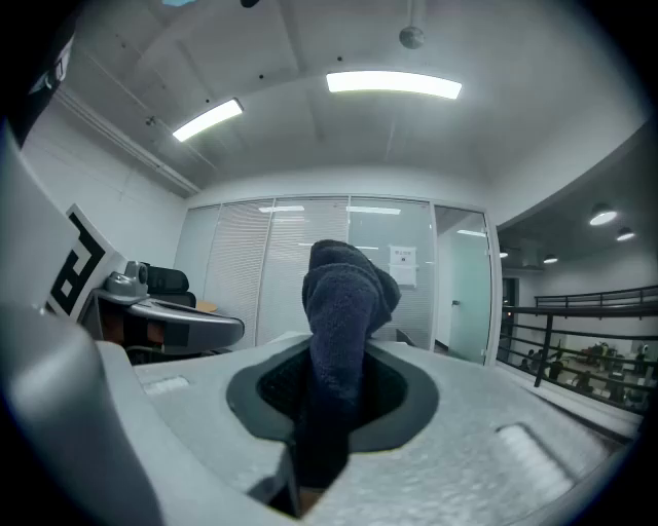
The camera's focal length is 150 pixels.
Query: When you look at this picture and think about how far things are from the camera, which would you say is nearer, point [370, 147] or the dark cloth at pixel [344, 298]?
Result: the dark cloth at pixel [344, 298]
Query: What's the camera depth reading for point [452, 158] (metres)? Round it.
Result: 2.0 metres
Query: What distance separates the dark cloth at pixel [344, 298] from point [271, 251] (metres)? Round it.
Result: 2.1 metres
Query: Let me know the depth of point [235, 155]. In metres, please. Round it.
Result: 2.6 metres
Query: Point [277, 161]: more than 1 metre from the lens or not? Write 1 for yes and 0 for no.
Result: 1
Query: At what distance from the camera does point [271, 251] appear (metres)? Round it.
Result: 2.1 metres
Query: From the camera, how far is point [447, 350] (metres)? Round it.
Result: 2.3 metres
